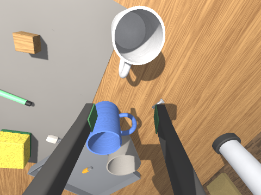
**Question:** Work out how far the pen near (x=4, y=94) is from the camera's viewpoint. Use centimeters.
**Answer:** 27 centimeters

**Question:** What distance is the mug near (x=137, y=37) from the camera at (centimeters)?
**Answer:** 25 centimeters

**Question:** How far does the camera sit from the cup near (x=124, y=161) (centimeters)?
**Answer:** 38 centimeters

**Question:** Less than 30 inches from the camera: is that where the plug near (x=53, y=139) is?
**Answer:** yes

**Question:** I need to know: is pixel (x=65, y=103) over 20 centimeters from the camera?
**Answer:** yes

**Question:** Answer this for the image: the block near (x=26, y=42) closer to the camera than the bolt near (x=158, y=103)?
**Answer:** yes

